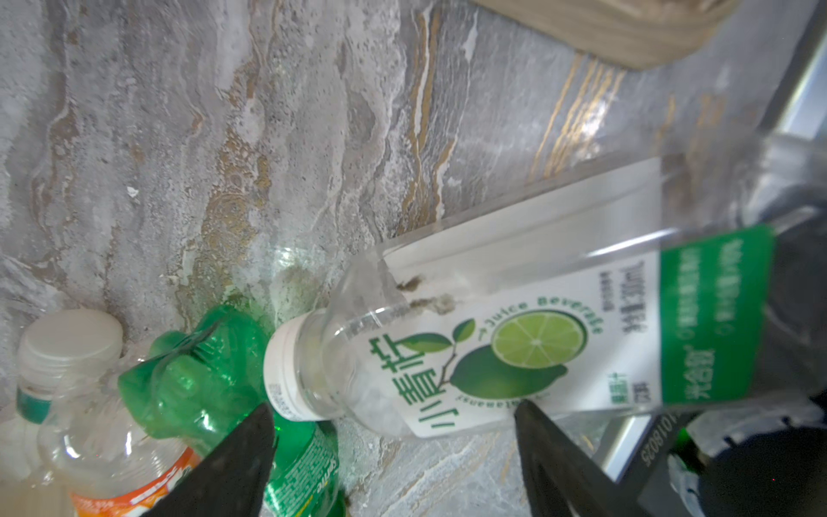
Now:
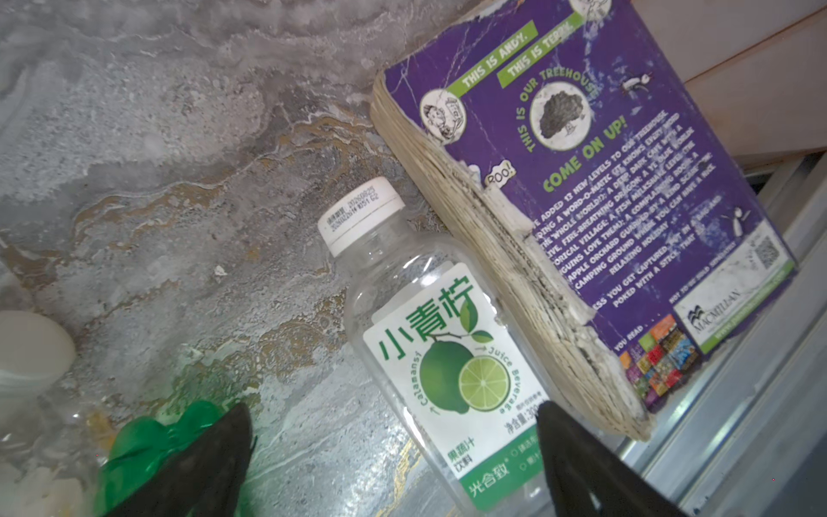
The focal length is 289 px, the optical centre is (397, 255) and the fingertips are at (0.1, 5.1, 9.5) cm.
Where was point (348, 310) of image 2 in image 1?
[246, 150]
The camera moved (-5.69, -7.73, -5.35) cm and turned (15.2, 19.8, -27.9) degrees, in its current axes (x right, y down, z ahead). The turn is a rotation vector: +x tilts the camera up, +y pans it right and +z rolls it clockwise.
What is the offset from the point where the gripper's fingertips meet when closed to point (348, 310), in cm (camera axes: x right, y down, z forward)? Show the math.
Match in image 1: (246, 150)
Lens distortion: small
Corrected for the turn = (246, 150) rotated by (-15.2, -19.8, 27.9) degrees = (181, 124)
Parallax in y = 124 - 310 = -186 px
Pixels from centre = 124 - 255 = -131 px
Depth = (focal length × move down - pixels from centre × move ahead) / parallax = (289 × (-7.73) - (-131) × (-5.35)) / (-186) = (-2233.97 - 700.85) / (-186) = -2934.82 / (-186) = 15.8 cm
Right of the camera ≈ -2.7 cm
Down from the camera ≈ 2.8 cm
From the fingertips = (right, down, depth) - fingertips = (-2.7, 2.8, 15.8) - (0.1, 5.1, 9.5) = (-2.8, -2.3, 6.3) cm
If I closed now, would that point be between the fingertips? no
